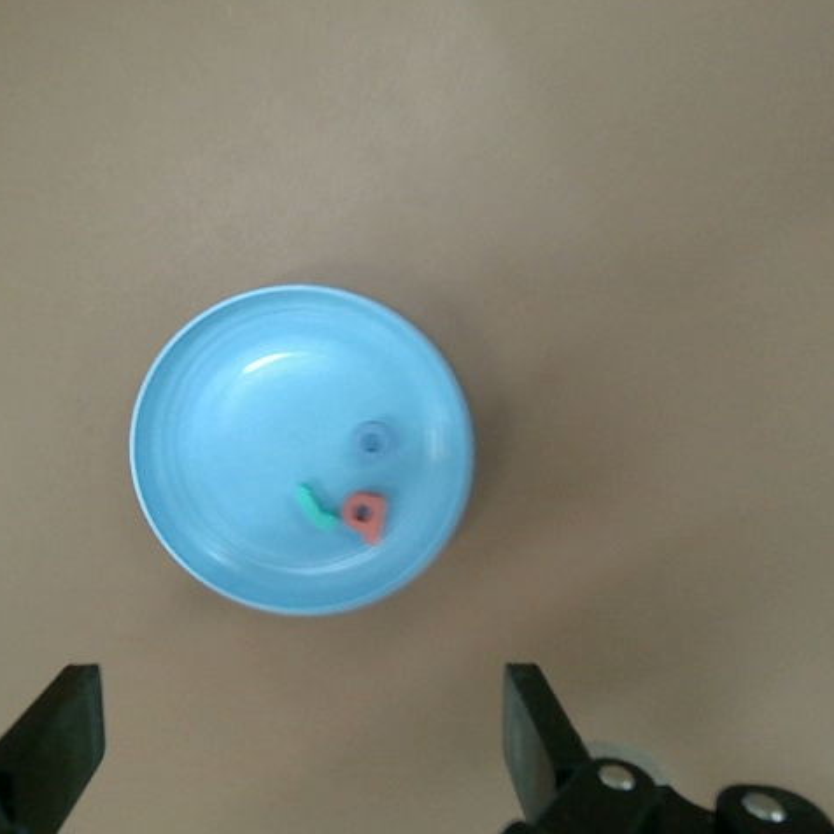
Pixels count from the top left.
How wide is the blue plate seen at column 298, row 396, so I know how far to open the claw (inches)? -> Approximately 7.7in.
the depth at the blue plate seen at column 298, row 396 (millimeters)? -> Approximately 400mm.
